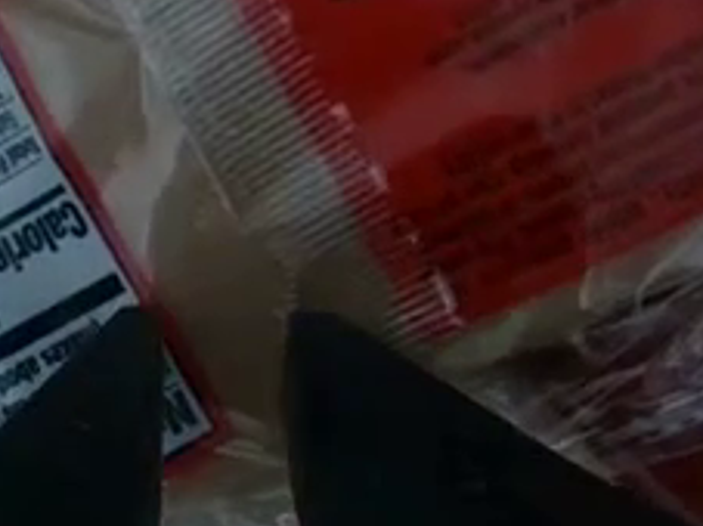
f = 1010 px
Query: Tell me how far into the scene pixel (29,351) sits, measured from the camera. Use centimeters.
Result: 10.9 centimeters or so.
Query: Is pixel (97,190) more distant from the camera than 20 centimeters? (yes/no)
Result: no
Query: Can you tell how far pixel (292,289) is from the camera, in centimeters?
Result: I'd say 10.6 centimeters.
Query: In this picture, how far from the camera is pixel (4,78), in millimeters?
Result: Approximately 108 millimeters.
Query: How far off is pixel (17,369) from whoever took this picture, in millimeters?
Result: Somewhere near 109 millimeters.
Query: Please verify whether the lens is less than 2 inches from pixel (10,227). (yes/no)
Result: no
